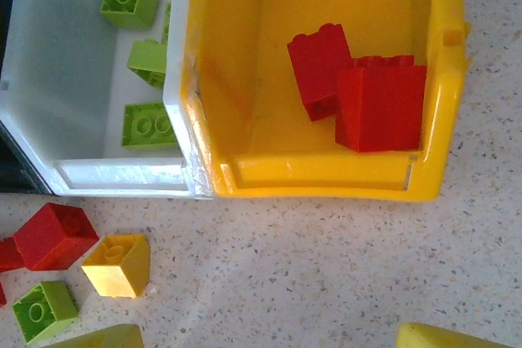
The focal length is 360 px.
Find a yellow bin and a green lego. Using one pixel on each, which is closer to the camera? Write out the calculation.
Yellow bin: pixel (225, 76), depth ≈ 19.6 cm
Green lego: pixel (44, 311), depth ≈ 25.0 cm
Compare the depths: 19.6 < 25.0
Answer: yellow bin
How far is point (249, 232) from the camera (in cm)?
23.6
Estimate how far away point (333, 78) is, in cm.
19.5
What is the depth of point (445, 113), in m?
0.147
